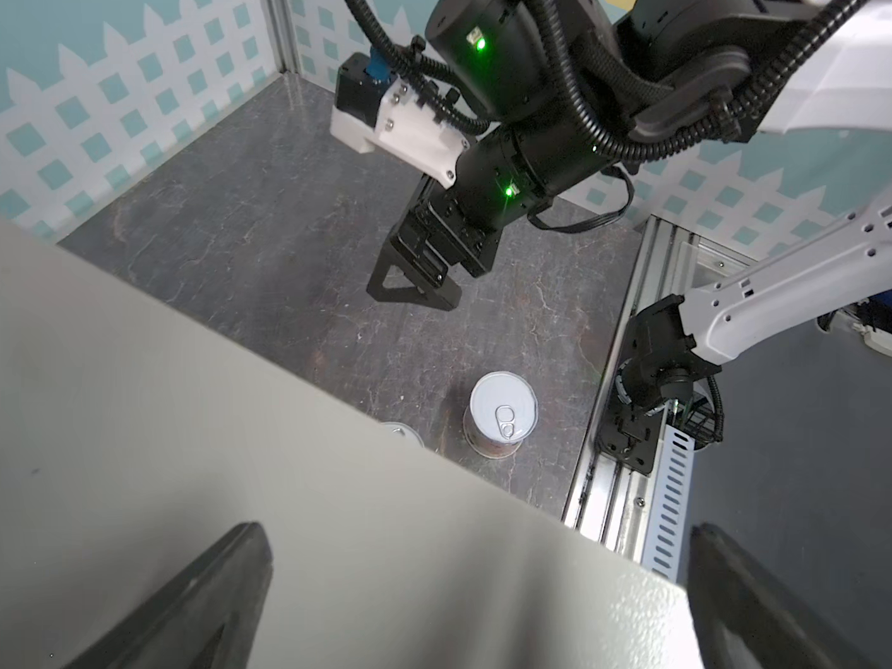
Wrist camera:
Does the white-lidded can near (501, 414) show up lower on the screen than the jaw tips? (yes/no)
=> No.
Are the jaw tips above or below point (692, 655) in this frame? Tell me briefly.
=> In the frame, the jaw tips are above point (692, 655).
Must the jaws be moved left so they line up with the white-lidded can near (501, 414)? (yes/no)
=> no
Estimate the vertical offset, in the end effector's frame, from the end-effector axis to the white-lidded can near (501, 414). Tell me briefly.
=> It's 21.0 cm down in the gripper's frame.
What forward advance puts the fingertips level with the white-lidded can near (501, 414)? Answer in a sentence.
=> To be level with the white-lidded can near (501, 414), the gripper must still advance 29.5 cm.
